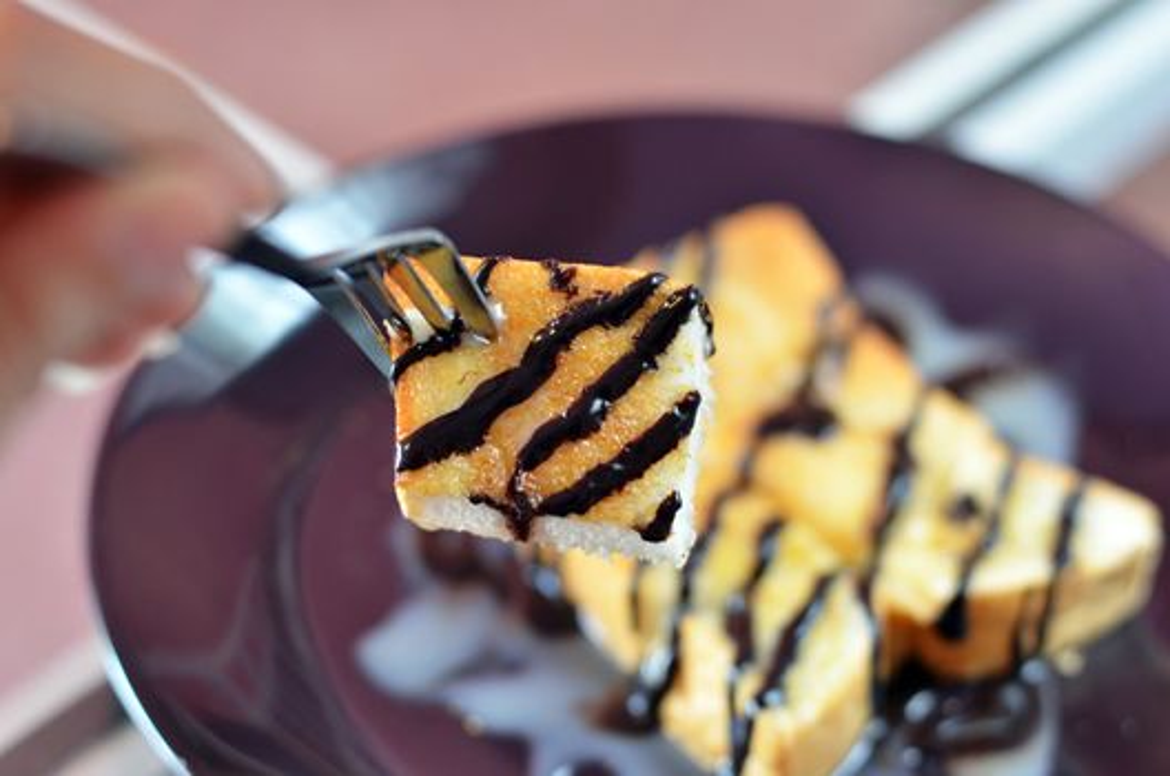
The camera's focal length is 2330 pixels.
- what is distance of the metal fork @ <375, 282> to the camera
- 31.8 centimeters
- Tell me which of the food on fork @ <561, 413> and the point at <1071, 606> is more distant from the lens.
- The point at <1071, 606>
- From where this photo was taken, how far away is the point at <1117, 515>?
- 40.1 centimeters
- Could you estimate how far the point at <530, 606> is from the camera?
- 40.2 centimeters
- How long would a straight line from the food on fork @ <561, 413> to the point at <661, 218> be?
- 15.0 centimeters
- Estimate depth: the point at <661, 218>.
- 46.9 centimeters
